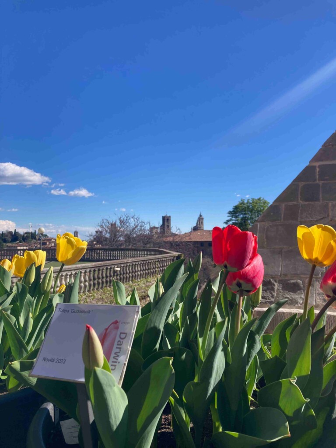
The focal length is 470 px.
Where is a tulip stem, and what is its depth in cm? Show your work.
Pixel: (211, 311)
Endpoints: (203, 359), (225, 269)
Span in the image = sqrt((225 - 203)^2 + (359 - 269)^2) = 93 px
Actual span: about 14.6 cm
Depth = focal length * actual span / span in the image = 470 * 14.6 / 93 = 73.8 cm
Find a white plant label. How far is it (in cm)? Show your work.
Pixel: (72, 336)
Endpoints: (30, 372), (138, 316)
Span in the image = sqrt((138 - 30)^2 + (372 - 316)^2) = 122 px
Actual span: about 16.2 cm
Depth = focal length * actual span / span in the image = 470 * 16.2 / 122 = 62.4 cm
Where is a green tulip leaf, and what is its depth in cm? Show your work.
Pixel: (204, 385)
Endpoints: (197, 439), (224, 328)
Span in the image = sqrt((224 - 197)^2 + (439 - 328)^2) = 114 px
Actual span: about 15.7 cm
Depth = focal length * actual span / span in the image = 470 * 15.7 / 114 = 64.7 cm
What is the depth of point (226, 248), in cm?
73.7
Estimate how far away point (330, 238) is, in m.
0.765
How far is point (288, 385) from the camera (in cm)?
61.3
